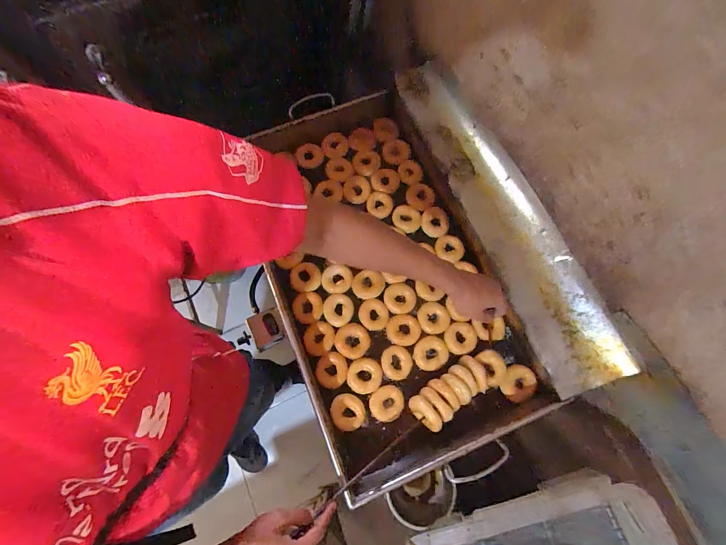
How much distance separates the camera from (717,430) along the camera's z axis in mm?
496

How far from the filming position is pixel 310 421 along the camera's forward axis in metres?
1.379

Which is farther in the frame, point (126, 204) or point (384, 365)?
point (384, 365)

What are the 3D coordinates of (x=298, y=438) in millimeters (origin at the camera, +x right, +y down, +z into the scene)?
(-275, 708, 1363)

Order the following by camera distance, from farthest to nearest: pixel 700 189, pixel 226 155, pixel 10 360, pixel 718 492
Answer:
pixel 718 492
pixel 700 189
pixel 226 155
pixel 10 360

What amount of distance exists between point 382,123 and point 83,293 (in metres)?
0.763

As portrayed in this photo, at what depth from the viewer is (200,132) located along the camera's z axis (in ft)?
0.861

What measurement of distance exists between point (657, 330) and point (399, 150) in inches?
25.26

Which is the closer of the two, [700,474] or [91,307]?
[91,307]

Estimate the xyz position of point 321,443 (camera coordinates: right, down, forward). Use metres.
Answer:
(-0.177, 0.731, 1.363)

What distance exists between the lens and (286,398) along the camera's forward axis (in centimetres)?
137.6

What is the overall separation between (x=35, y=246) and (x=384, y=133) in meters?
0.774

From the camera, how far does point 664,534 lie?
53.1 cm

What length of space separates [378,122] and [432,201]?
0.243 metres

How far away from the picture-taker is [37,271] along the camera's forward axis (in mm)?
178

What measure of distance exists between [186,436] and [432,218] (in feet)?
2.169

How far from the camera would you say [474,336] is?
727 millimetres

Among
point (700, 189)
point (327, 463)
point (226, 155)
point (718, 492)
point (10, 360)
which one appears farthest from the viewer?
point (327, 463)

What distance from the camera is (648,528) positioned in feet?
1.788

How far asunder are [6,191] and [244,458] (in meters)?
1.435

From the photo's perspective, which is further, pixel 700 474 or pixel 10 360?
pixel 700 474

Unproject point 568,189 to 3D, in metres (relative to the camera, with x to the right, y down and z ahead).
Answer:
(0.358, -0.144, 0.554)

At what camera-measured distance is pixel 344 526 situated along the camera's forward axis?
3.978 ft
